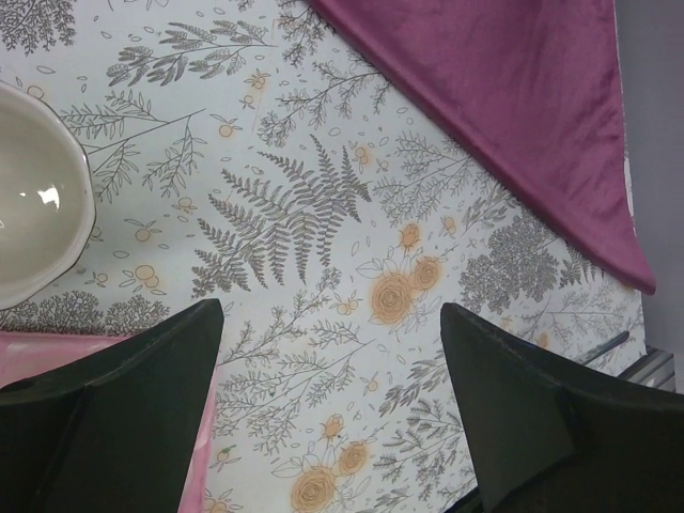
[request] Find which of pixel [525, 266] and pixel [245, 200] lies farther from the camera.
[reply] pixel [525, 266]
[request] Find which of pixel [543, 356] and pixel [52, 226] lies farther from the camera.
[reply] pixel [52, 226]
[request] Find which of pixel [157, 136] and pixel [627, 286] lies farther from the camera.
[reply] pixel [627, 286]
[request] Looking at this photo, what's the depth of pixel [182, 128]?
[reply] 27.1 centimeters
